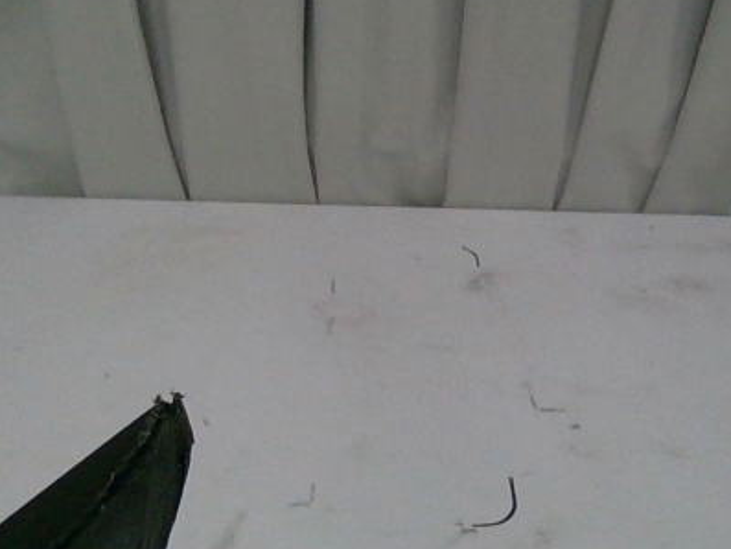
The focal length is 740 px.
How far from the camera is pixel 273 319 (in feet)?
1.817

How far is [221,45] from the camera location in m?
0.598

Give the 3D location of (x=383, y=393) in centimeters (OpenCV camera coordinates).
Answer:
(1.3, 7.8, 48.5)

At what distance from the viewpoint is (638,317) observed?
0.555 metres

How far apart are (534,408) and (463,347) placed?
74 mm

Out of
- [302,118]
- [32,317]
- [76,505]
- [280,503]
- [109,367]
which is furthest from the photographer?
[302,118]

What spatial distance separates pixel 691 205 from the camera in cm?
68.3

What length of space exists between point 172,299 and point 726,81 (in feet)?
1.586

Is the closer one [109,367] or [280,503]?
[280,503]

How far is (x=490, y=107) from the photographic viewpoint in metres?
0.619

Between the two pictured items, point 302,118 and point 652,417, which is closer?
point 652,417

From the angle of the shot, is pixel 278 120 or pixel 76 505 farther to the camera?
pixel 278 120

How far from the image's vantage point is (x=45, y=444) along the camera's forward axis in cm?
44.9

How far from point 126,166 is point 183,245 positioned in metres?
0.105

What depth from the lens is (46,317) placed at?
558 millimetres

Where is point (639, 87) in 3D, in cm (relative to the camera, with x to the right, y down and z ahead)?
(23.2, -15.8, 60.2)

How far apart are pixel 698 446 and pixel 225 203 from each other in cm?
46.6

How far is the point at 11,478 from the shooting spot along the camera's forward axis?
0.427 metres

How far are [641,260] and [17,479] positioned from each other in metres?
0.496

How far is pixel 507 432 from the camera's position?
45.3cm

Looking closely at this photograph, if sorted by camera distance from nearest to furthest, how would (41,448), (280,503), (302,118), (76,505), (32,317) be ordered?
(76,505), (280,503), (41,448), (32,317), (302,118)

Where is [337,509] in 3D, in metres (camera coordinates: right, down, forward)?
(-0.014, 0.127, 0.404)

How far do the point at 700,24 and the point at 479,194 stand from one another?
0.779 ft
